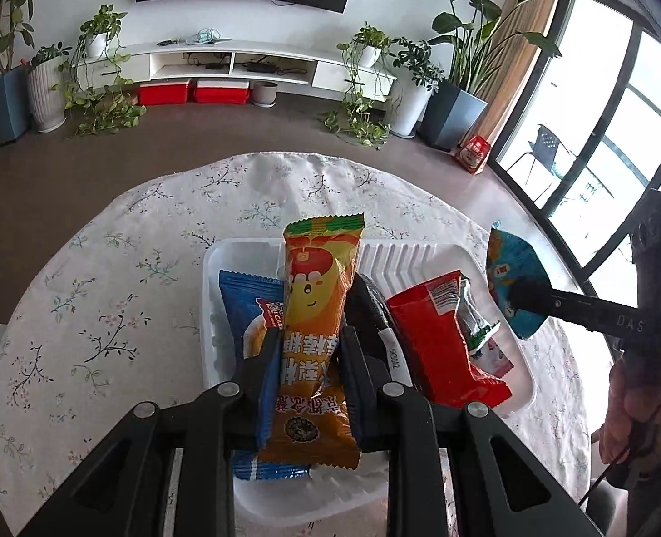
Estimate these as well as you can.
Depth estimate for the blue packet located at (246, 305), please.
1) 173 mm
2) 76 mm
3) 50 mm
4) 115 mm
1)
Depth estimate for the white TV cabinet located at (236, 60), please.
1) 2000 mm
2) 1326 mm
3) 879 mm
2)
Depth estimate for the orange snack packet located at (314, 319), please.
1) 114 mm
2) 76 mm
1)
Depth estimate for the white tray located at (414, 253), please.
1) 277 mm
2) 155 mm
1)
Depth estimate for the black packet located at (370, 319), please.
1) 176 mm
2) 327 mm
1)
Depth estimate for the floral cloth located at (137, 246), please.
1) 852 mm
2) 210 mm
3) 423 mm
2)
